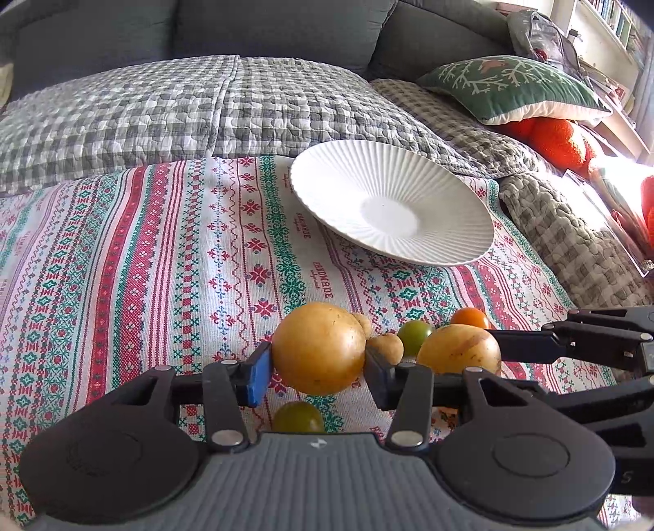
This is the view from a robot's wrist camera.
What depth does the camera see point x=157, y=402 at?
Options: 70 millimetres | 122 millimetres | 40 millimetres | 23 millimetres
70 millimetres
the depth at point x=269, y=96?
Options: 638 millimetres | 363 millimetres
363 millimetres
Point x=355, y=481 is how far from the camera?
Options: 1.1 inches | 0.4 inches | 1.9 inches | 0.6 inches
1.9 inches
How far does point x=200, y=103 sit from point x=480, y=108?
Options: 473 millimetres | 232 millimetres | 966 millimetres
473 millimetres
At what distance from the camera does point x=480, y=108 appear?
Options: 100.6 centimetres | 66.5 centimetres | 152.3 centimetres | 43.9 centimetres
43.9 centimetres
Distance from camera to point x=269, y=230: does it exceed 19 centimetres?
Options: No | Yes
Yes
